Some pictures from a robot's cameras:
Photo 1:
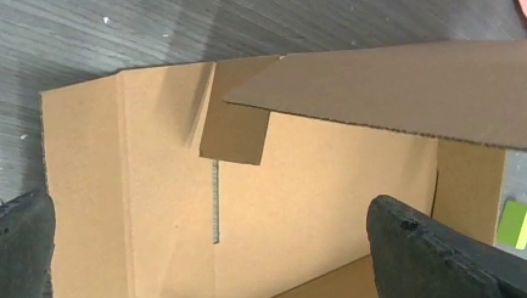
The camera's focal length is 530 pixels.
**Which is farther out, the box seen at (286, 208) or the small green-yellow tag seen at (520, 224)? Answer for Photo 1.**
That's the small green-yellow tag.

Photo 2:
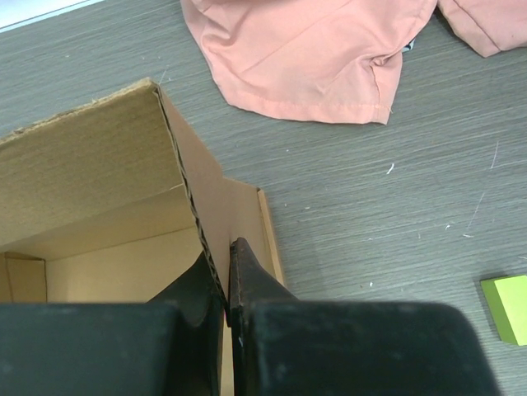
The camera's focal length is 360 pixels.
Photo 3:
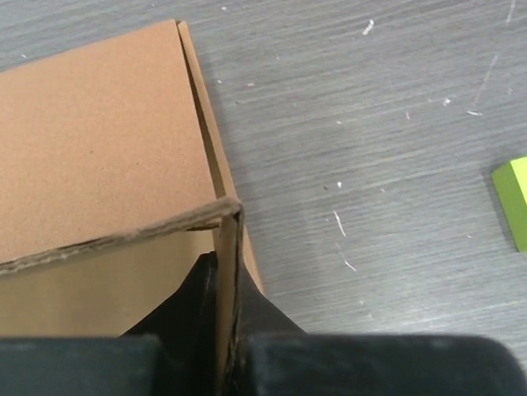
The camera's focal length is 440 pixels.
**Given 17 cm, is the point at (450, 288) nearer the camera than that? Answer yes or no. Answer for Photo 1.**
Yes

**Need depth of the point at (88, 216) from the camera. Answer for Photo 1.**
I'd estimate 26.4 cm.

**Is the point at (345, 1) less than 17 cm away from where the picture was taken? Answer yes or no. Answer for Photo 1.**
No

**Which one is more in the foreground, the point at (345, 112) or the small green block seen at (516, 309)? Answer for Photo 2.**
The small green block seen at (516, 309) is closest.

